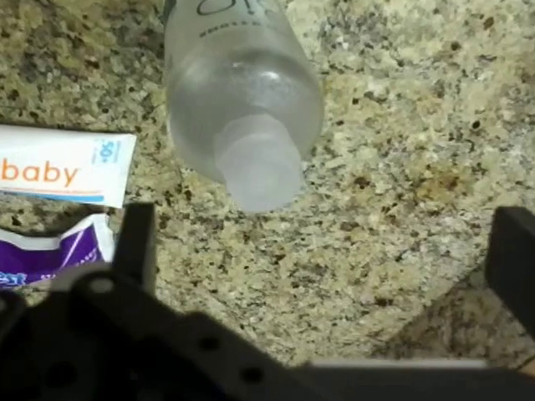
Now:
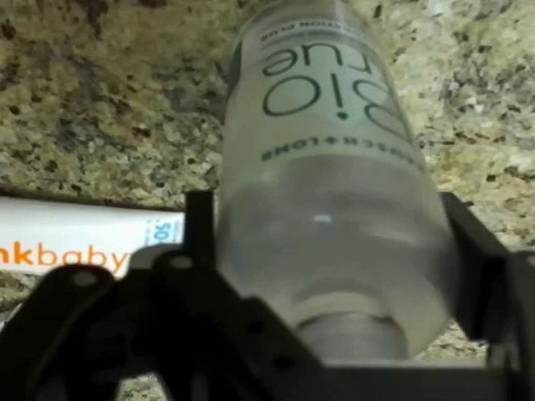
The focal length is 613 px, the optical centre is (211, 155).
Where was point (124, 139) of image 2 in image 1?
[78, 71]
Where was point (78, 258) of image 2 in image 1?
[36, 173]
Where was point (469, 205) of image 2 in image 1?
[340, 123]
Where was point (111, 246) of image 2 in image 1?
[64, 162]
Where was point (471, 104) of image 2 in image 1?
[339, 42]
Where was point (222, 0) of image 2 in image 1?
out of view
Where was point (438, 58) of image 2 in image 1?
[316, 5]
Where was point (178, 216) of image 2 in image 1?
[119, 136]
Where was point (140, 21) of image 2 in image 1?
out of view
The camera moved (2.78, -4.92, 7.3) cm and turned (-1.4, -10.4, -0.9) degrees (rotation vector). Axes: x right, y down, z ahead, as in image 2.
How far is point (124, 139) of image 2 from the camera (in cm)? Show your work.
In image 1: (78, 71)
Lens distortion: small
Corrected for the turn = (78, 71) rotated by (1.4, 10.4, 0.9) degrees = (192, 56)
Disparity in y = 56 - 139 = -83 px
Pixels from centre = 56 - 155 = -99 px
Depth = (focal length * move down - pixels from centre * move ahead) / disparity = (613 * (-4.92) - (-99) * 7.3) / (-83) = (-3015.96 - (-722.7)) / (-83) = -2293.26 / (-83) = 27.6 cm
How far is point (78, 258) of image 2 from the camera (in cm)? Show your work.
In image 1: (36, 173)
Lens distortion: small
Corrected for the turn = (36, 173) rotated by (1.4, 10.4, 0.9) degrees = (152, 156)
Disparity in y = 156 - 258 = -102 px
Pixels from centre = 156 - 155 = 1 px
Depth = (focal length * move down - pixels from centre * move ahead) / disparity = (613 * (-4.92) - 1 * 7.3) / (-102) = (-3015.96 - 7.3) / (-102) = -3023.26 / (-102) = 29.6 cm
